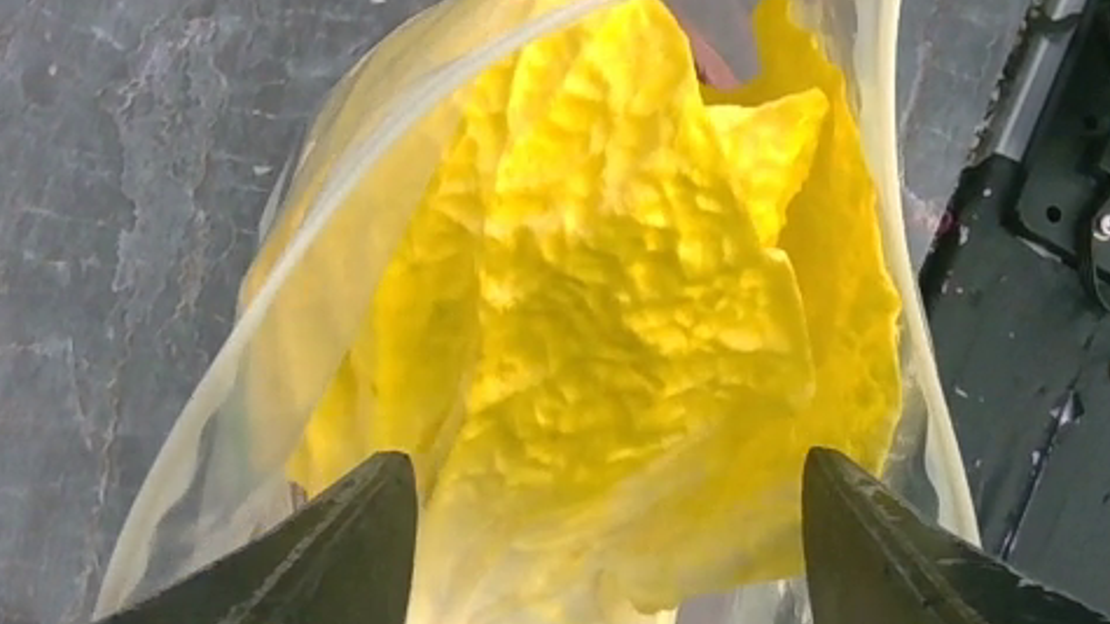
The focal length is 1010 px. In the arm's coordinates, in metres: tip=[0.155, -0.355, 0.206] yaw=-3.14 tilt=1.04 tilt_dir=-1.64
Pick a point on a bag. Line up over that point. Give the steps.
Bag: pixel (578, 295)
Going straight down, the gripper lands at: (606, 470)
Offset right in the picture ≈ -0.006 m
Offset up in the picture ≈ 0.022 m
Picture right, in the arm's axes = (cos(yaw), sin(yaw)) = (cos(-3.14), sin(-3.14)) = (-1.000, -0.002)
Picture up, in the arm's axes = (-sin(yaw), cos(yaw)) = (0.002, -1.000)
Move = offset right × picture right + offset up × picture up = -0.006 × (-1.000, -0.002) + 0.022 × (0.002, -1.000) = (0.006, -0.022) m
New position = tip + move = (0.155, -0.355) + (0.006, -0.022) = (0.161, -0.377) m
Distance to move = √(0.006² + (-0.022)²) = 0.023 m
Already lined up (within 0.02 m)? 0.023 ≥ 0.02, so no
